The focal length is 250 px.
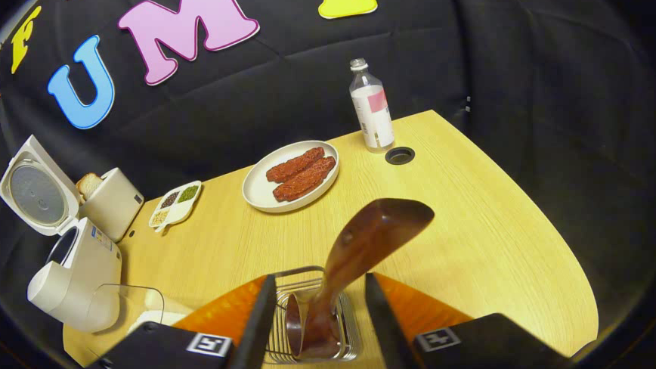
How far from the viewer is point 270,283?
0.427 ft

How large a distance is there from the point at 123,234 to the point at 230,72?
2.010 feet

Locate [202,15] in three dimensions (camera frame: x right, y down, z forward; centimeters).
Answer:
(-30.3, -46.4, 38.9)

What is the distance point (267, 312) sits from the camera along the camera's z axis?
0.350 ft

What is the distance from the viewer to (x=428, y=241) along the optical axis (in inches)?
10.28

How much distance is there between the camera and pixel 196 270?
34.2cm

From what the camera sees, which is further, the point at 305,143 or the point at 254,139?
the point at 254,139

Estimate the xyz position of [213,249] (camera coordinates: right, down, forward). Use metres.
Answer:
(-0.196, 0.131, 0.374)

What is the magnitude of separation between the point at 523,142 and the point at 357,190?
55.5 cm

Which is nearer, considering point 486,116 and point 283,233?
point 283,233

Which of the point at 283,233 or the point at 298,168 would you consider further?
the point at 298,168

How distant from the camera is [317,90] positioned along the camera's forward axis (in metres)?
0.569

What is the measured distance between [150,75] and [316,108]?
1.602ft

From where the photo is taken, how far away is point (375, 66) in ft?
1.776

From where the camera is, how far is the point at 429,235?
26.7cm

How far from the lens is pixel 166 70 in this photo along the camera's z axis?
0.466m

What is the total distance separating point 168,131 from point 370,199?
0.609 metres
